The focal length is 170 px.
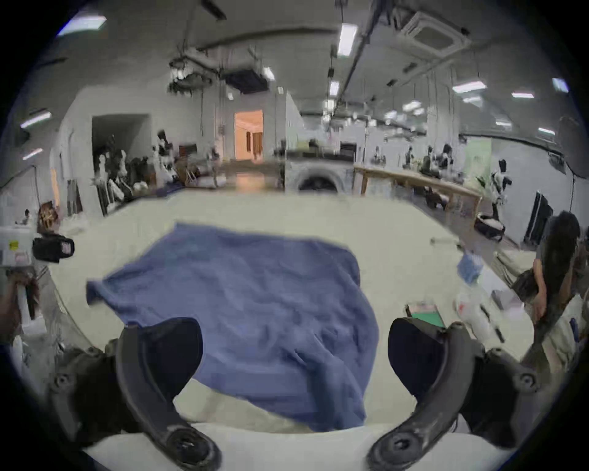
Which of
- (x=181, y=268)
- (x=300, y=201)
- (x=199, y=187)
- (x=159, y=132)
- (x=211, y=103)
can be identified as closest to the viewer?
(x=181, y=268)

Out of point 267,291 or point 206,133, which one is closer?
point 267,291

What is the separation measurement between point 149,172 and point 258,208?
4860 millimetres

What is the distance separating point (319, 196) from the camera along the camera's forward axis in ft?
3.218

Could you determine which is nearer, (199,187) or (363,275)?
(363,275)

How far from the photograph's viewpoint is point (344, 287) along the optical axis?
0.309 metres

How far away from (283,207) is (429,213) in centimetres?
352.1

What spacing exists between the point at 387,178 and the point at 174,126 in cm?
588.0

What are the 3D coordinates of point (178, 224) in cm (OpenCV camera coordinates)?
(-43.6, -4.0, 56.3)

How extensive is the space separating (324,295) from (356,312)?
6.8cm

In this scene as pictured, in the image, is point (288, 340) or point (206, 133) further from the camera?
point (206, 133)

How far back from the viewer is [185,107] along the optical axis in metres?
3.955

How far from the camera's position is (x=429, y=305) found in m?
0.277

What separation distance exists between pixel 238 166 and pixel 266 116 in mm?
5168

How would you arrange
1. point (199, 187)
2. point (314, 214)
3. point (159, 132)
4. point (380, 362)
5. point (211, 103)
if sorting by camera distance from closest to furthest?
point (380, 362) → point (314, 214) → point (159, 132) → point (199, 187) → point (211, 103)

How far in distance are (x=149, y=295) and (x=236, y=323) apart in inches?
8.51

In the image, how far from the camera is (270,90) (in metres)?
4.751

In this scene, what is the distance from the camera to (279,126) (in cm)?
538.9

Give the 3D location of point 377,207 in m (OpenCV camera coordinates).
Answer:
(0.434, -0.146, 0.845)

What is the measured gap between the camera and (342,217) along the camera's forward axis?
69.9 centimetres

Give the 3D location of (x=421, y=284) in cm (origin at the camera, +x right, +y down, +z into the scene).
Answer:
(31.0, 11.9, 34.4)

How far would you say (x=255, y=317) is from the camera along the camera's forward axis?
264 millimetres

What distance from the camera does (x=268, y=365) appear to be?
0.185 metres
